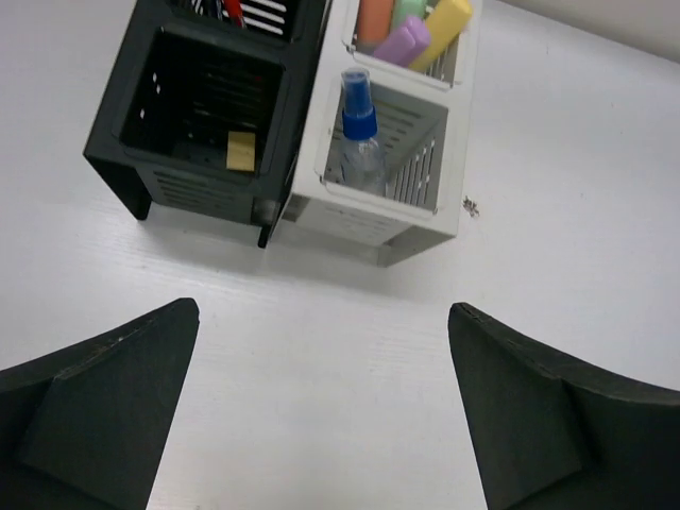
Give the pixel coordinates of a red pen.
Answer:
[232,10]

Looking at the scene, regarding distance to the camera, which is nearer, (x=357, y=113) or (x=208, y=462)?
(x=357, y=113)

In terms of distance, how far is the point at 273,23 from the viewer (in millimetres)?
336

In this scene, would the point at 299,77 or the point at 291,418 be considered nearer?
the point at 299,77

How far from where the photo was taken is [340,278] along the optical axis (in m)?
0.368

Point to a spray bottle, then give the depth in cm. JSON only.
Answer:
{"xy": [358, 125], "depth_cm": 26.5}

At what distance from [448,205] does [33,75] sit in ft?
1.148

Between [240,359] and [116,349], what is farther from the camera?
[240,359]

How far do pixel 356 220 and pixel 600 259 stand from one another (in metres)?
0.309

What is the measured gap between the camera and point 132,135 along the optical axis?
236mm

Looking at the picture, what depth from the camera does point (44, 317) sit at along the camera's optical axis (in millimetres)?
309

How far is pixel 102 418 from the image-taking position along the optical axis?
91mm

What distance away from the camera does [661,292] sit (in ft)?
1.470

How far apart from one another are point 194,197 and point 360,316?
0.563ft

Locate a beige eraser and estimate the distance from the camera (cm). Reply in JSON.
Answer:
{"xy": [241, 151], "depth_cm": 33.1}

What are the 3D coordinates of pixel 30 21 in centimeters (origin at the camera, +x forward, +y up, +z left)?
(34.6, 20.2, 25.7)

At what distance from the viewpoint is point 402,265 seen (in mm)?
384

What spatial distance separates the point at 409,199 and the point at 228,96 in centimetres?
14.7

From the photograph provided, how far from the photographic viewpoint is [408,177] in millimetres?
321

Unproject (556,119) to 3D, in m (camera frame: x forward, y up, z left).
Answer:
(0.458, 0.158, -0.245)

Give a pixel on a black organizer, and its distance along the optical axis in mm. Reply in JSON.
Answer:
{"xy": [202, 117], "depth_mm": 320}
